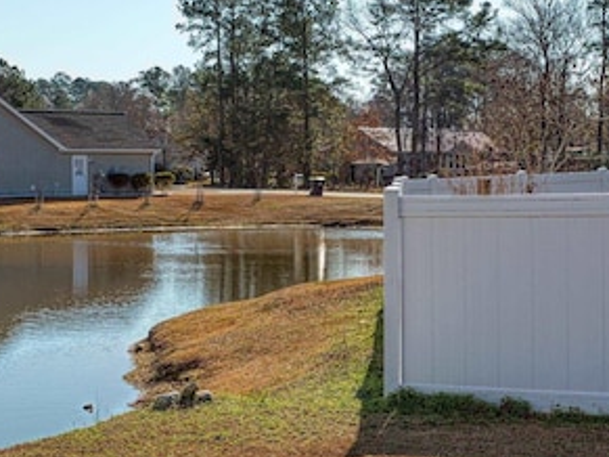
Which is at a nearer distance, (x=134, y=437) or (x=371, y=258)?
(x=134, y=437)

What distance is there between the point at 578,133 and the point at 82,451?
1265 inches

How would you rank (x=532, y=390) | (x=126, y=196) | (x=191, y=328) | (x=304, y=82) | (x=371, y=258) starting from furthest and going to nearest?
(x=304, y=82), (x=126, y=196), (x=371, y=258), (x=191, y=328), (x=532, y=390)

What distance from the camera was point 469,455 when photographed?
23.9 feet

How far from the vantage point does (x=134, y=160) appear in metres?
54.5

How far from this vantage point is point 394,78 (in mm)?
65437

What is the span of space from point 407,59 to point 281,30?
23.3ft

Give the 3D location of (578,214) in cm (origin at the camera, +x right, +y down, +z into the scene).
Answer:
(190, -9, 845)

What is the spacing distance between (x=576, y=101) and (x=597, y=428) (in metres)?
40.1

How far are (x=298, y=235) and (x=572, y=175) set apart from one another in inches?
1064

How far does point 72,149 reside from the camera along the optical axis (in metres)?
51.4

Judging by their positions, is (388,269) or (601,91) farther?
(601,91)

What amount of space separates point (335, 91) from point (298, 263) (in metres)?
37.7

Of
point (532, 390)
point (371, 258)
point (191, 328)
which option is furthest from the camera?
point (371, 258)

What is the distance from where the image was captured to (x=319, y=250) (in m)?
34.7

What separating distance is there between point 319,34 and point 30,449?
5865cm

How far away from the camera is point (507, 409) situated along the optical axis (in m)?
8.56

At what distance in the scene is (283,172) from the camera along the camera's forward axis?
227 feet

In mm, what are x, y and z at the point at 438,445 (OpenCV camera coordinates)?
(843, 1367, 7619)

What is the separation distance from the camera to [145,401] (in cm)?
1205

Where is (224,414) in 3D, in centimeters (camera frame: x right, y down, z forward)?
(-61, 143, 923)

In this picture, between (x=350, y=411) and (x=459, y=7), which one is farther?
(x=459, y=7)

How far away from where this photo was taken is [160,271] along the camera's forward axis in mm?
28400
